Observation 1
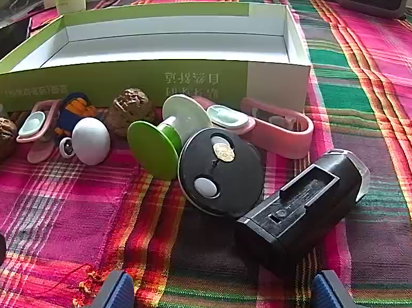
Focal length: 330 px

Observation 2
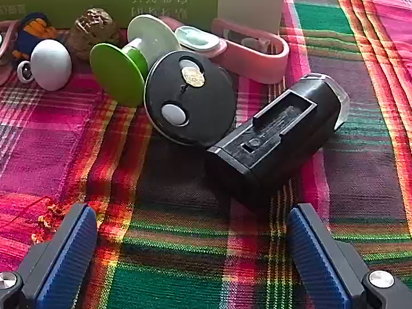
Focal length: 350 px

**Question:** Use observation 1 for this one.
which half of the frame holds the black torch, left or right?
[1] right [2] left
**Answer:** 1

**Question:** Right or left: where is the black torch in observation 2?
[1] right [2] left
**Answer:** 1

